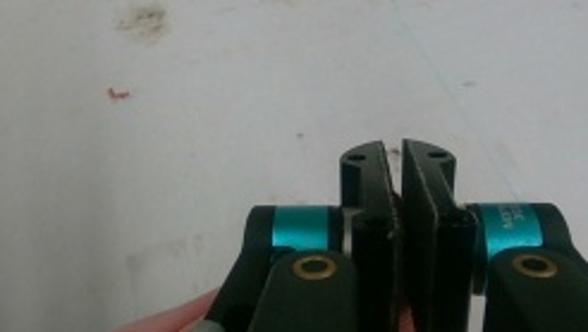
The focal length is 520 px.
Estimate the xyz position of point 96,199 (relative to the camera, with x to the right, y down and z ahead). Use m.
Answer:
(-0.083, 0.015, 0.229)

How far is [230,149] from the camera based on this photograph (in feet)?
0.79

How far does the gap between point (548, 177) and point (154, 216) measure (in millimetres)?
170

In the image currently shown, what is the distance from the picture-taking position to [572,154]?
0.23 m

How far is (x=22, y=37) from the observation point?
0.962 feet

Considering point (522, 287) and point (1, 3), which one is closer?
point (522, 287)

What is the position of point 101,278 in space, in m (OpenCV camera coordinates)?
(-0.074, 0.044, 0.207)

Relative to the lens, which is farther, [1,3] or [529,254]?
[1,3]

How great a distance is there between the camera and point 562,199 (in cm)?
21.2

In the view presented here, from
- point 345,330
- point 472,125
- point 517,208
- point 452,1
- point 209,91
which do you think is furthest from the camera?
point 452,1

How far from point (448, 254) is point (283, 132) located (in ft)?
0.55

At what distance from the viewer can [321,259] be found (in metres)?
0.07

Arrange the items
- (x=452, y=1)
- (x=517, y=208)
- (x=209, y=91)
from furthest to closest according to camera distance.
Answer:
(x=452, y=1) → (x=209, y=91) → (x=517, y=208)

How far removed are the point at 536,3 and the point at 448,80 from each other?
8.3cm

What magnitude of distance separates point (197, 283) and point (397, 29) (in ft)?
0.55

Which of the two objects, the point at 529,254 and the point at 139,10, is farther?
the point at 139,10

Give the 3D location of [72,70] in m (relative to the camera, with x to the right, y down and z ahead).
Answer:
(-0.111, -0.048, 0.276)

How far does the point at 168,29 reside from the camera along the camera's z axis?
0.29 m

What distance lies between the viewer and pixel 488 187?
0.22 metres

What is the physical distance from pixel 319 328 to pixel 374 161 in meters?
0.05

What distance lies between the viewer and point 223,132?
0.24m

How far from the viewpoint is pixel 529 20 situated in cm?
27.7

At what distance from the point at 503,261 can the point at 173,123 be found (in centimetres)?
20.2
